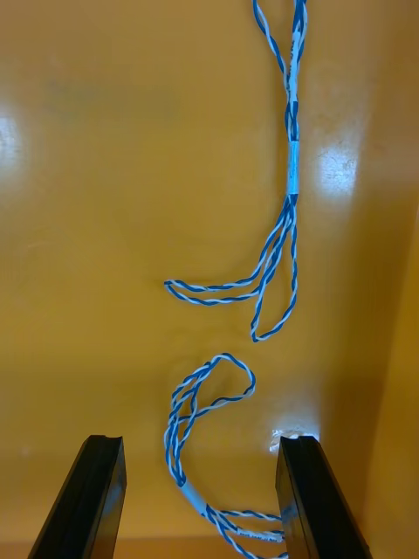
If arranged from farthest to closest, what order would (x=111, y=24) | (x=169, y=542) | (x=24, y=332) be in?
(x=169, y=542) → (x=24, y=332) → (x=111, y=24)

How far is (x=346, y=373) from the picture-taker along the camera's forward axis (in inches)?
6.20

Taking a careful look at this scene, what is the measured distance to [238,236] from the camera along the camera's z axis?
0.461 ft

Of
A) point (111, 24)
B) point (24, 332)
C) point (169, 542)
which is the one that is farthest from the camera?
point (169, 542)

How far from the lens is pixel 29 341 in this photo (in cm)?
14.4

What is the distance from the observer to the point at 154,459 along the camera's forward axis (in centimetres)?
16.2

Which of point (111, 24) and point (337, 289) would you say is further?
point (337, 289)

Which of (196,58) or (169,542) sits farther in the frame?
(169,542)

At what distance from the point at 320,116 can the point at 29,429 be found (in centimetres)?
18.1

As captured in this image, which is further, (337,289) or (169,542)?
(169,542)

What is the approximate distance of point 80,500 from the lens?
0.078 metres

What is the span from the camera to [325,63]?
128mm

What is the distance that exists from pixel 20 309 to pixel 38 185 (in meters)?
0.051

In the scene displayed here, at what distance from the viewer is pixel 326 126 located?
13.3 cm

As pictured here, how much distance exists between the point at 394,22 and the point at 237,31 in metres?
0.058

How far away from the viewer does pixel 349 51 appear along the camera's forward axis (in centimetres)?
12.7

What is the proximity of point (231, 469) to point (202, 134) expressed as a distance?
0.152m

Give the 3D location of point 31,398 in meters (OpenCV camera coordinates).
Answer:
(-0.075, 0.053, 0.150)

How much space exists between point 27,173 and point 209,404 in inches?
4.84

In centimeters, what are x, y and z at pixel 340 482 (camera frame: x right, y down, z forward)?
(7.0, 10.3, 17.3)

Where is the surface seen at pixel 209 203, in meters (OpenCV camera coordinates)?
(0.003, -0.030, 0.137)

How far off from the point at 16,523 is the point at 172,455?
83 millimetres

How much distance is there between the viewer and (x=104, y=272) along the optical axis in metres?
0.140
